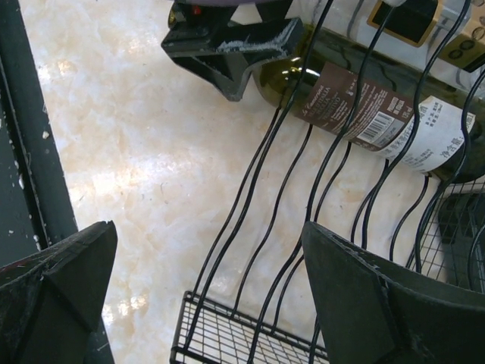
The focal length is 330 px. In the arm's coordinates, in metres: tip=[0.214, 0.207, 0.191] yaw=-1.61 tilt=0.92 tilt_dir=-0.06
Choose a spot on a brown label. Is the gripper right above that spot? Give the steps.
Brown label: pixel (472, 47)
Where the gripper would land: (203, 213)
Error right in the picture ~ 0.216 m
Error up in the picture ~ 0.139 m
Picture right, in the arm's axes = (cos(yaw), sin(yaw)) = (cos(-1.61), sin(-1.61)) = (-0.039, -0.999)
Picture up, in the arm's axes = (-sin(yaw), cos(yaw)) = (0.999, -0.039)
Move = error right * picture right + error up * picture up = 0.216 * (-0.039, -0.999) + 0.139 * (0.999, -0.039) = (0.130, -0.221) m
Goal = tip + move = (0.214, 0.207) + (0.130, -0.221) = (0.344, -0.014) m
Length of the move = sqrt(0.130**2 + (-0.221)**2) = 0.256 m
Lined up (within 0.02 m)? 0.256 >= 0.02, so no
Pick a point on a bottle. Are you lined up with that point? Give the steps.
Bottle: pixel (380, 127)
Where the gripper would land: (203, 213)
Error right in the picture ~ 0.139 m
Error up in the picture ~ 0.073 m
Picture right, in the arm's axes = (cos(yaw), sin(yaw)) = (cos(-1.61), sin(-1.61)) = (-0.039, -0.999)
Picture up, in the arm's axes = (-sin(yaw), cos(yaw)) = (0.999, -0.039)
Move = error right * picture right + error up * picture up = 0.139 * (-0.039, -0.999) + 0.073 * (0.999, -0.039) = (0.068, -0.142) m
Goal = tip + move = (0.214, 0.207) + (0.068, -0.142) = (0.282, 0.065) m
Length of the move = sqrt(0.068**2 + (-0.142)**2) = 0.157 m
Lined up (within 0.02 m)? 0.157 >= 0.02, so no
